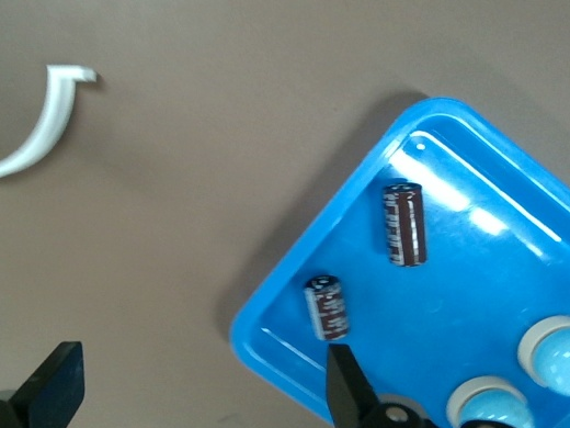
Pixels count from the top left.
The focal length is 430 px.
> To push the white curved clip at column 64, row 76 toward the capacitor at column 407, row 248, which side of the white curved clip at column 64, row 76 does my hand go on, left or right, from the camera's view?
Left.
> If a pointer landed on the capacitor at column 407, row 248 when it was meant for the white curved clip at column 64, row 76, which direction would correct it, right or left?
Left.
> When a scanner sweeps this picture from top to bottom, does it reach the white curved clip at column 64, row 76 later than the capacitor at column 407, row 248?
No.
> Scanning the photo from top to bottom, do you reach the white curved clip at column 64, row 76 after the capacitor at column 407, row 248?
No.
